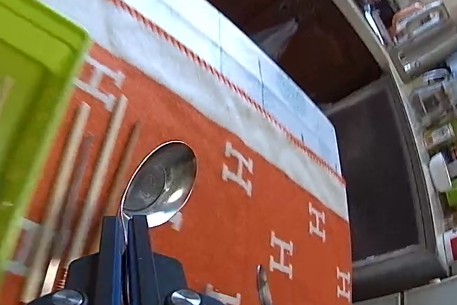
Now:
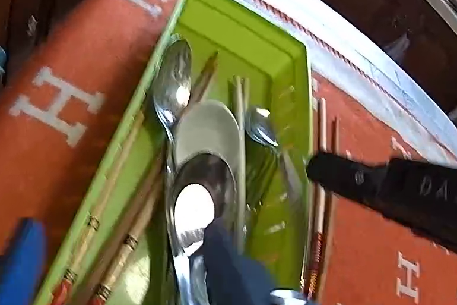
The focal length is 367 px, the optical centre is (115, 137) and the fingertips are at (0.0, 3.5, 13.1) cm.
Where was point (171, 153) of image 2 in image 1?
out of view
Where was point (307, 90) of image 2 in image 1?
[76, 94]
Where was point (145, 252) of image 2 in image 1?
out of view
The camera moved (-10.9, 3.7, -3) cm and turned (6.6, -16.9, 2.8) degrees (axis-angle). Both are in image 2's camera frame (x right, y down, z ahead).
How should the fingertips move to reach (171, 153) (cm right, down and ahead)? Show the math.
Same point in image 1: out of view, so can't triangulate
Depth by eye ≈ 21.2 cm
Right of the camera = (x - centre x) · depth / focal length = (171 - 115) · 21.2 / 367 = 3.2 cm
Down from the camera = (y - centre y) · depth / focal length = (153 - 137) · 21.2 / 367 = 0.9 cm
From the fingertips = (right, down, depth) - fingertips = (3.2, 0.9, 21.2) - (0.0, 3.5, 13.1) = (3.2, -2.6, 8.1) cm
Is that point where the fingertips would close? no
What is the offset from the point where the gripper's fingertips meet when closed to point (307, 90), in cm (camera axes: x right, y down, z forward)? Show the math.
Same point in image 1: (76, 94)
Lens distortion: too large to triangulate
Depth by eye ≈ 24.4 cm
Right of the camera ≈ 14.2 cm
Down from the camera ≈ -3.4 cm
From the fingertips = (right, down, depth) - fingertips = (14.2, -3.4, 24.4) - (0.0, 3.5, 13.1) = (14.2, -6.9, 11.3) cm
Is that point where the fingertips would close? no
